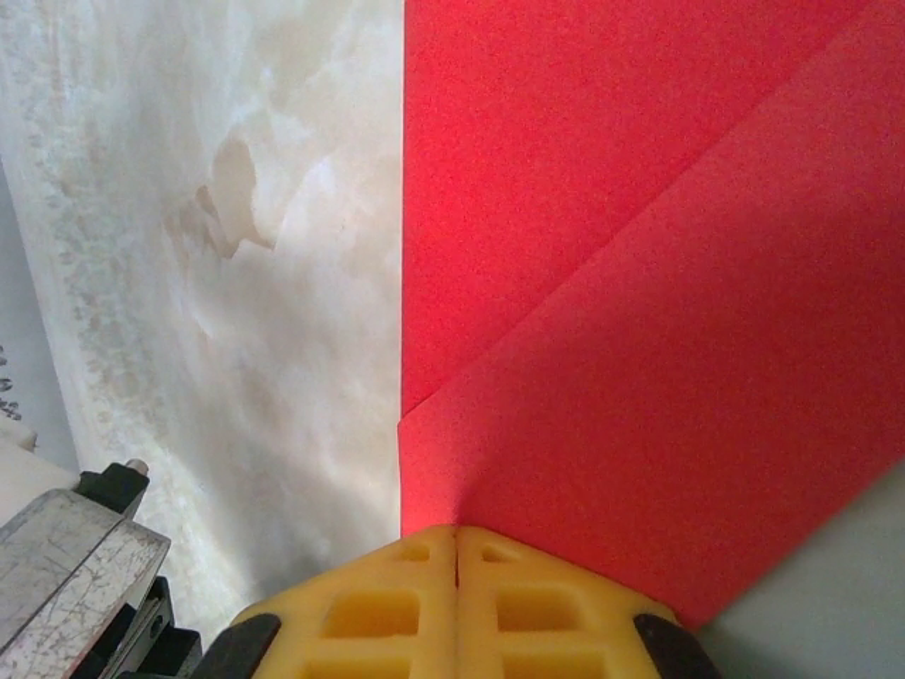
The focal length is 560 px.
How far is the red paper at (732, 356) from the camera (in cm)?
5.3
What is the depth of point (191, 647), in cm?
16.6
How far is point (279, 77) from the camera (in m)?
0.107
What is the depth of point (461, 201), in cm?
7.6
